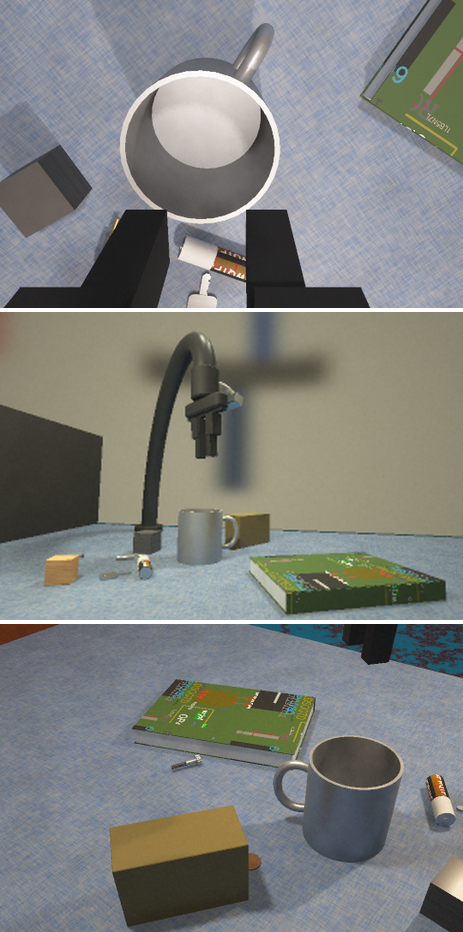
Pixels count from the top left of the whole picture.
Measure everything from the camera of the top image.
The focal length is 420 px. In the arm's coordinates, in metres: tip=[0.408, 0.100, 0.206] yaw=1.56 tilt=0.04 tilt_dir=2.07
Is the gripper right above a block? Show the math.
Block: at (41, 192)
Going straight down, the gripper lands at: (216, 110)
Offset right in the picture ≈ -0.125 m
Offset up in the picture ≈ -0.051 m
Picture right, in the arm's axes = (cos(yaw), sin(yaw)) = (cos(1.56), sin(1.56)) = (0.011, 1.000)
Picture up, in the arm's axes = (-sin(yaw), cos(yaw)) = (-1.000, 0.011)
Move = offset right · picture right + offset up · picture up = -0.125 · (0.011, 1.000) + (-0.051) · (-1.000, 0.011) = (0.050, -0.126) m
New position = tip + move = (0.408, 0.100) + (0.050, -0.126) = (0.458, -0.026) m
Length of the move = √(0.050² + (-0.126)²) = 0.136 m
Lined up (within 0.02 m)? 0.136 ≥ 0.02, so no
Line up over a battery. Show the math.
Battery: at (213, 257)
Going straight down, the gripper lands at: (216, 110)
Offset right in the picture ≈ -0.004 m
Offset up in the picture ≈ -0.121 m
Picture right, in the arm's axes = (cos(yaw), sin(yaw)) = (cos(1.56), sin(1.56)) = (0.011, 1.000)
Picture up, in the arm's axes = (-sin(yaw), cos(yaw)) = (-1.000, 0.011)
Move = offset right · picture right + offset up · picture up = -0.004 · (0.011, 1.000) + (-0.121) · (-1.000, 0.011) = (0.121, -0.005) m
New position = tip + move = (0.408, 0.100) + (0.121, -0.005) = (0.529, 0.095) m
Length of the move = √(0.121² + (-0.005)²) = 0.121 m
Already lined up (within 0.02 m)? 0.121 ≥ 0.02, so no
